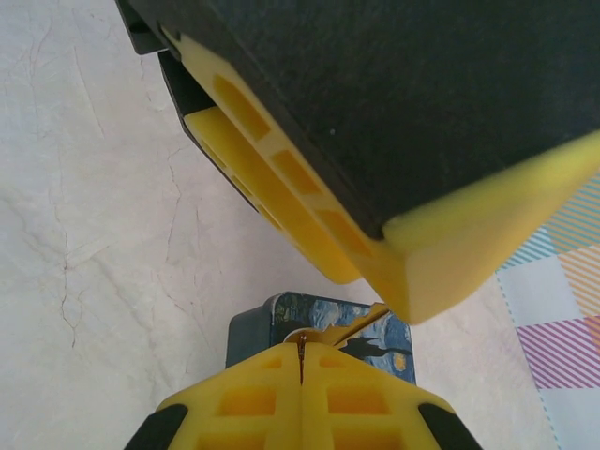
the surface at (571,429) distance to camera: 49.3 cm
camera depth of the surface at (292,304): 24.5 cm
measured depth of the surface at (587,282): 48.3 cm
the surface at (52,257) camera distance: 24.2 cm
